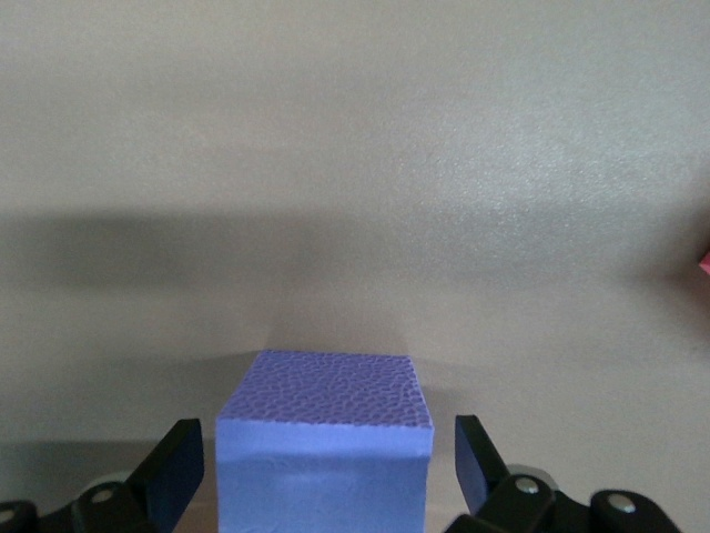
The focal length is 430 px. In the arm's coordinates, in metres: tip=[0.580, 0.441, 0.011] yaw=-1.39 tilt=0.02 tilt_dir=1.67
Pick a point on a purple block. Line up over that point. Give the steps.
Purple block: pixel (322, 438)
Spot straight below the gripper: (329, 424)
Gap right in the image ≈ 0.003 m
Gap up in the image ≈ 0.020 m (as if seen from straight overhead; perspective puts the point's pixel below the landing spot)
Image right, in the arm's axes = (cos(yaw), sin(yaw)) = (cos(-1.39), sin(-1.39)) = (0.180, -0.984)
Image up, in the arm's axes = (-sin(yaw), cos(yaw)) = (0.984, 0.180)
Move = gap right × image right + gap up × image up = 0.003 × (0.180, -0.984) + 0.020 × (0.984, 0.180) = (0.020, 0.001) m
Goal = tip + move = (0.580, 0.441) + (0.020, 0.001) = (0.600, 0.442) m
Length of the move = √(0.020² + 0.001²) = 0.02002 m
Lined up before moving (within 0.02 m)? 0.02002 ≥ 0.02, so no
